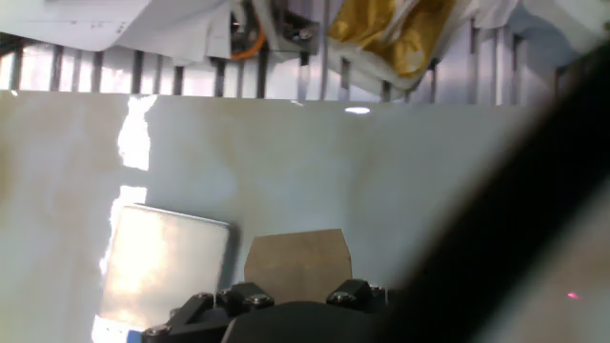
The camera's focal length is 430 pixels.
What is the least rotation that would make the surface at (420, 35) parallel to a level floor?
17°
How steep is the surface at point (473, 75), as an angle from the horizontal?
2°
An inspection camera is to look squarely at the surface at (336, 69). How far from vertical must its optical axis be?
0°
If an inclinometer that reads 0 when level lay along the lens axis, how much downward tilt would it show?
84°
